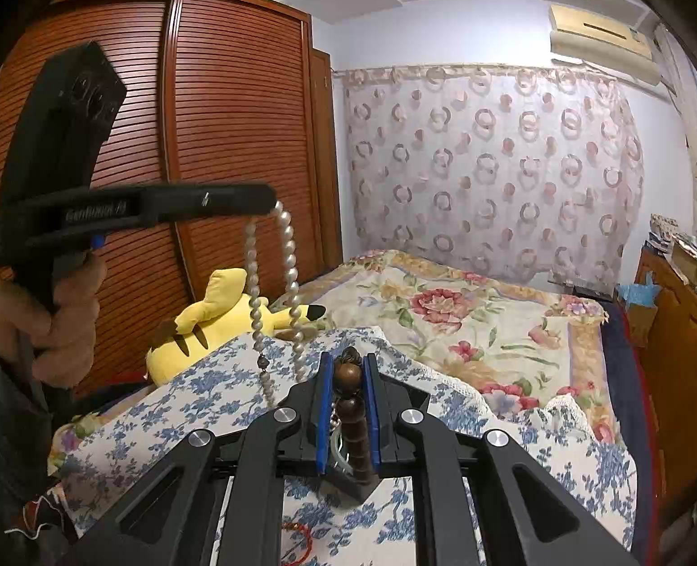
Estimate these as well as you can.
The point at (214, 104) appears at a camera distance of 75.0 centimetres.
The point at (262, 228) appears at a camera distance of 109.2 centimetres.
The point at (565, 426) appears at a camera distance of 44.7 centimetres.
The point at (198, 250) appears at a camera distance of 85.3 centimetres.
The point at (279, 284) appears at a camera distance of 122.5 centimetres.
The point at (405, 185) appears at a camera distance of 200.3 centimetres.
